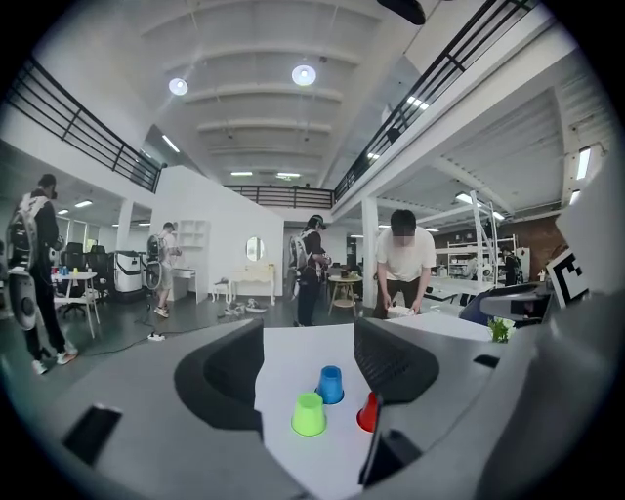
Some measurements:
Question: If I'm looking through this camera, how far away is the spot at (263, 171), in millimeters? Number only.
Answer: 7974

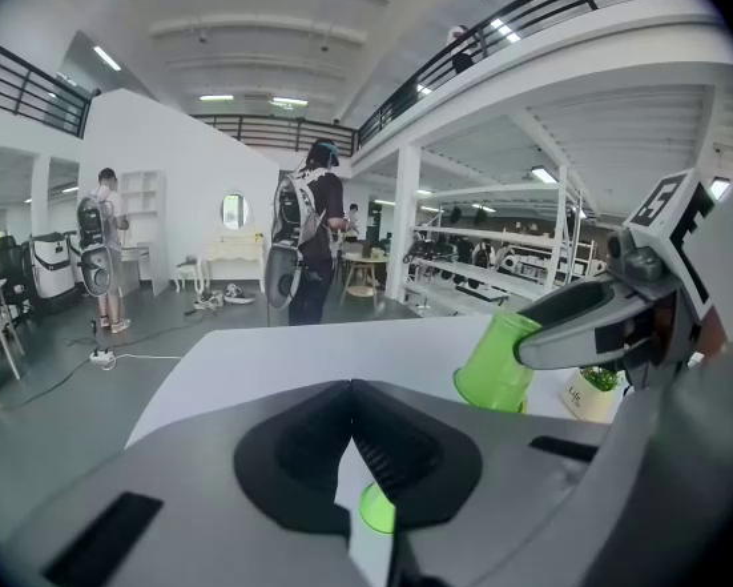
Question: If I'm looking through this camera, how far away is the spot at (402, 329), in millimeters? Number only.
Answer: 678

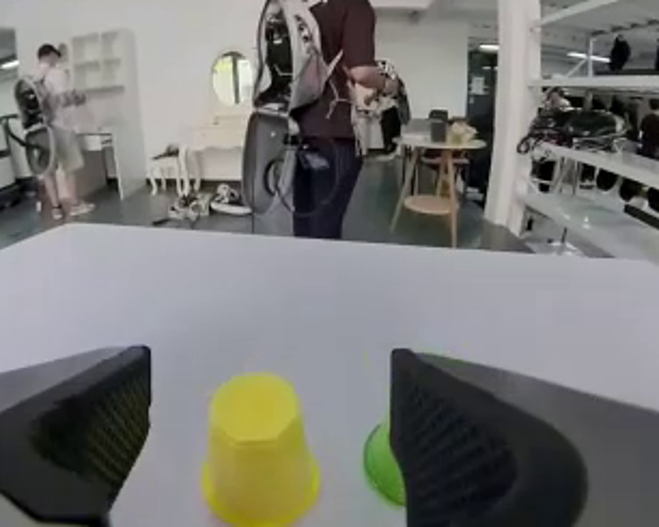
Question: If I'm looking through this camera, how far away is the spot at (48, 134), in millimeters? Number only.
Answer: 2191

